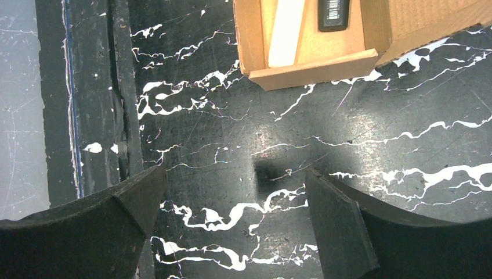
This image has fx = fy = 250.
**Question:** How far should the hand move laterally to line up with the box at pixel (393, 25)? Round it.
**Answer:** It's 0.10 meters right.

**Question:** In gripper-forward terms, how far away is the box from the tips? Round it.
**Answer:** Looks like 0.07 meters.

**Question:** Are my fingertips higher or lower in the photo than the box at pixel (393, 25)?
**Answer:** In the photo, the fingertips appear lower than the box at pixel (393, 25).

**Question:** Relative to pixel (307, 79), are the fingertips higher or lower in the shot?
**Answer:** In the shot, the fingertips appear lower than pixel (307, 79).

